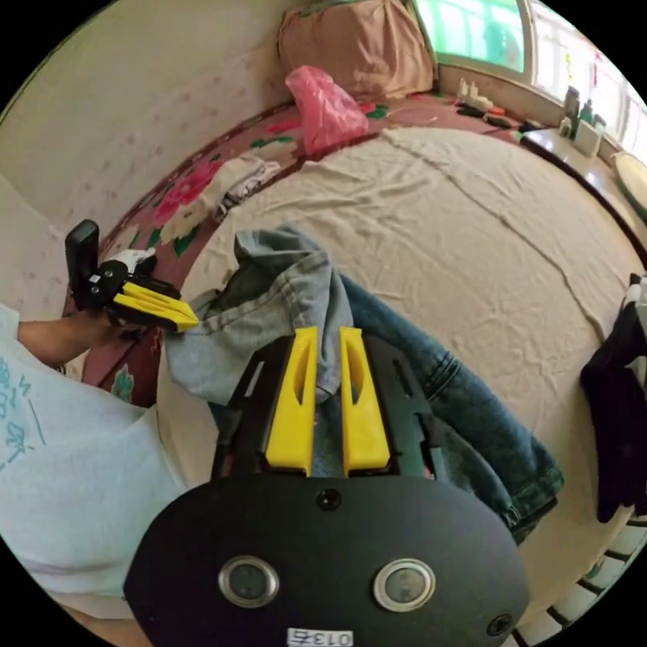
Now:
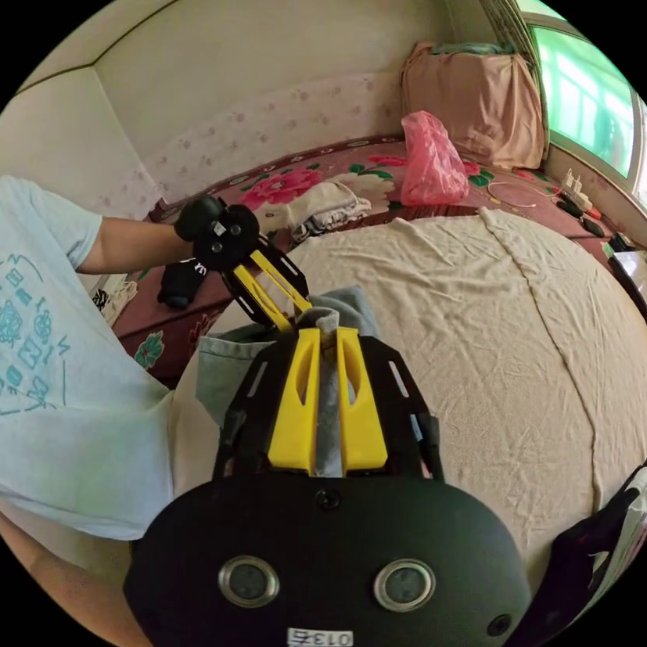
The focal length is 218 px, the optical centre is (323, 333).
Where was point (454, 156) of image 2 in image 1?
[345, 98]
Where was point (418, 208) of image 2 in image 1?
[323, 151]
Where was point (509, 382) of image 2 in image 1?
[460, 251]
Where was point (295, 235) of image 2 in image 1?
[217, 217]
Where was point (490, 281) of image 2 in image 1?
[409, 181]
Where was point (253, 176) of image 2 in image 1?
[160, 190]
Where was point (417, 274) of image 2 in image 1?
[340, 198]
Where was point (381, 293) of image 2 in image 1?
[313, 225]
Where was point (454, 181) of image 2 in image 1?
[351, 119]
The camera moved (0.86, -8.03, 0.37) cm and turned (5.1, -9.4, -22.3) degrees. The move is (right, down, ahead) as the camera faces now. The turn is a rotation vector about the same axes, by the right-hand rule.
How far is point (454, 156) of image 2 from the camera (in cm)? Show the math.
Match in image 1: (345, 98)
Lens distortion: too large to triangulate
Depth ~ 56.7 cm
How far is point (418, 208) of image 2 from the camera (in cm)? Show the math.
Match in image 1: (323, 151)
Lens distortion: too large to triangulate
Depth ~ 53.3 cm
